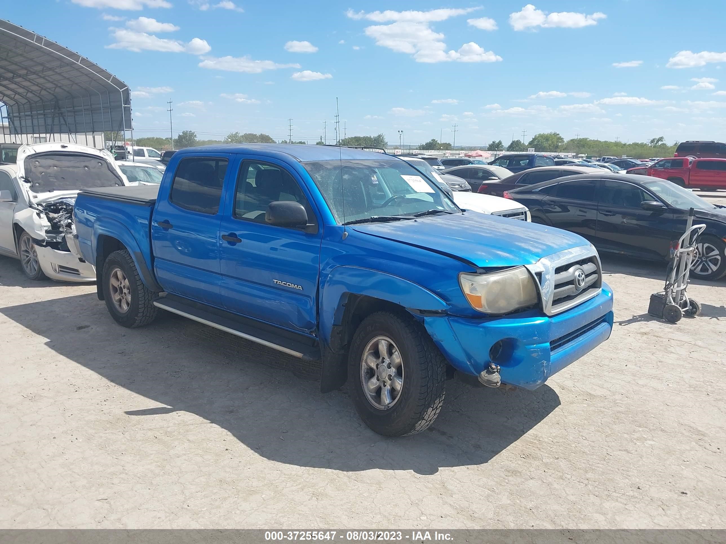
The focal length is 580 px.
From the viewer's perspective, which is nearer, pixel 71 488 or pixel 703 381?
pixel 71 488

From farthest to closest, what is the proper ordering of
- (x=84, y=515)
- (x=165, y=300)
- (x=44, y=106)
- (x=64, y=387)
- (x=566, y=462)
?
(x=44, y=106)
(x=165, y=300)
(x=64, y=387)
(x=566, y=462)
(x=84, y=515)

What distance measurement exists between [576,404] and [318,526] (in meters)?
2.53

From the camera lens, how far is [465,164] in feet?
83.3

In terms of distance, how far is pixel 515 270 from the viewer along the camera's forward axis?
375cm

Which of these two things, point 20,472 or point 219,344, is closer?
point 20,472

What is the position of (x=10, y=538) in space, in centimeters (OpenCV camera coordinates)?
(-185, 140, 301)

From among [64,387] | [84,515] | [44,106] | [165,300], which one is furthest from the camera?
[44,106]

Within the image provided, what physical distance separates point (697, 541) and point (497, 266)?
183 cm

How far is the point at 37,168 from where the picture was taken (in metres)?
9.16

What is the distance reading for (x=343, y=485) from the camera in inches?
139

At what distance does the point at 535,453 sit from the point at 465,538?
111 centimetres

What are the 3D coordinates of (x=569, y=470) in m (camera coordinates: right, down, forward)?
(1.33, 1.28, 3.70)

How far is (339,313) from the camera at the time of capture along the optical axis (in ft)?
13.6

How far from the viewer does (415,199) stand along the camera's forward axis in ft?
16.8

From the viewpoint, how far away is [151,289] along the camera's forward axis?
603 cm

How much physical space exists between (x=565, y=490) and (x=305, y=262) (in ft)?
7.69

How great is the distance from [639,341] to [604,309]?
2112 mm

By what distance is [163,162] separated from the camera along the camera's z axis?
2264cm

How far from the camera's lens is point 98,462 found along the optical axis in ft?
12.3

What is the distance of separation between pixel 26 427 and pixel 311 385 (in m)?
2.18

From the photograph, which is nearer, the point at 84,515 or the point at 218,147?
the point at 84,515

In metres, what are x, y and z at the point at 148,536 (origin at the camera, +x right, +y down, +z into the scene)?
(-1.13, 1.40, 3.03)
